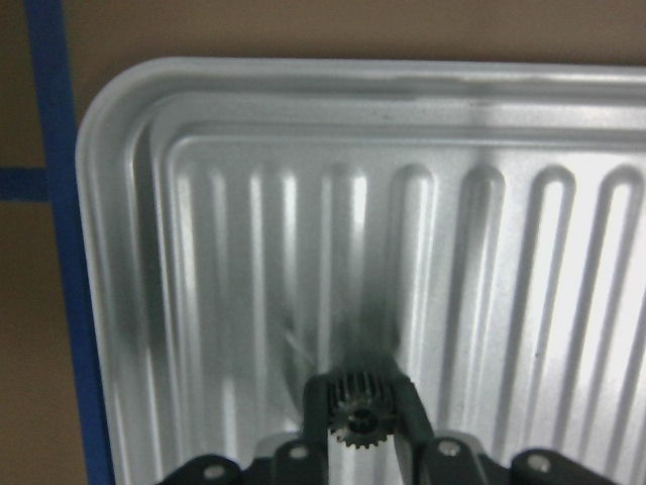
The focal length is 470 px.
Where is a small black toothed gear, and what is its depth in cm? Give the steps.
Position in the image: (359, 398)
Opposite edges: (360, 371), (363, 446)
Apparent size = √((363 − 360)² + (446 − 371)²) = 75 px
Actual size ≈ 2.4 cm
Distance from the camera = focal length × actual size / apparent size = 470 × 2.4 / 75 = 15.0 cm
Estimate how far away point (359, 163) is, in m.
0.140
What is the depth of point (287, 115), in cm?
13.6
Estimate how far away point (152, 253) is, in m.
0.147
